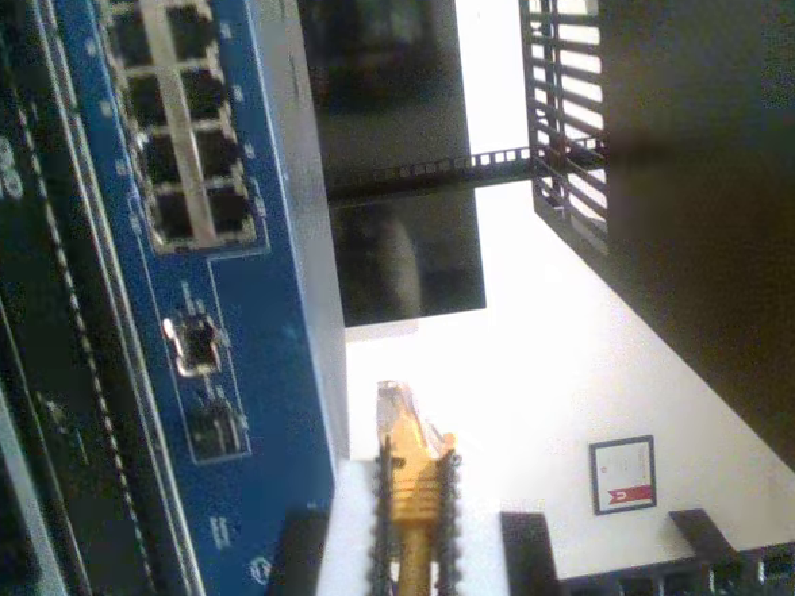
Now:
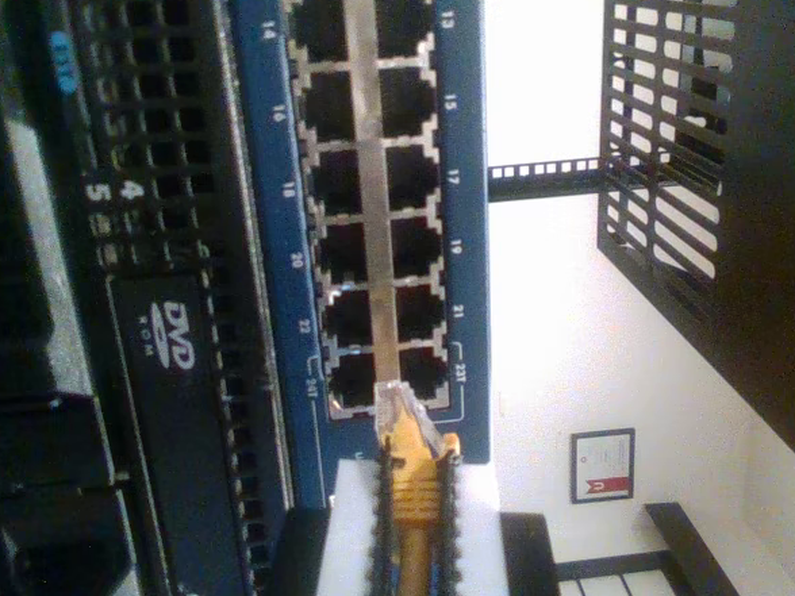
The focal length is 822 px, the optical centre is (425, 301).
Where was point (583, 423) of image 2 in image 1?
[599, 433]
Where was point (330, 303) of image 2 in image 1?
[140, 147]
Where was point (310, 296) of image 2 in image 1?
[120, 141]
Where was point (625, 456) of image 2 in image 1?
[645, 463]
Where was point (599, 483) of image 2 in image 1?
[621, 492]
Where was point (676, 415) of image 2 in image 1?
[693, 419]
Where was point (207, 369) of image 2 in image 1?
[31, 197]
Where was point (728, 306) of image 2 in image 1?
[622, 230]
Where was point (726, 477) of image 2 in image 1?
[749, 479]
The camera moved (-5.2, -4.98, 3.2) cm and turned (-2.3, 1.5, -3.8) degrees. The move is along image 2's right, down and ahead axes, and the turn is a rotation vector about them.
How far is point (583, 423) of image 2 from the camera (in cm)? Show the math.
In image 1: (599, 433)
Lens distortion: small
With the camera's turn undone = (599, 433) rotated by (2.3, -1.5, 3.8) degrees = (568, 409)
Shift in x = 568 - 583 = -15 px
Pixels from centre = 568 - 425 = 143 px
Depth = (focal length · move right - pixels from centre · move ahead) / shift = (822 · (-5.2) - 143 · 3.2) / (-15) = (-4274.4 - 457.6) / (-15) = -4732 / (-15) = 315.5 cm
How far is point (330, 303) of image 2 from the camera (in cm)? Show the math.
In image 1: (140, 147)
Lens distortion: small
With the camera's turn undone = (140, 147) rotated by (2.3, -1.5, 3.8) degrees = (125, 91)
Shift in y = 91 - 303 = -212 px
Pixels from centre = 91 - 301 = -210 px
Depth = (focal length · move down - pixels from centre · move ahead) / shift = (822 · (-4.98) - (-210) · 3.2) / (-212) = (-4093.56 - (-672)) / (-212) = -3421.56 / (-212) = 16.1 cm
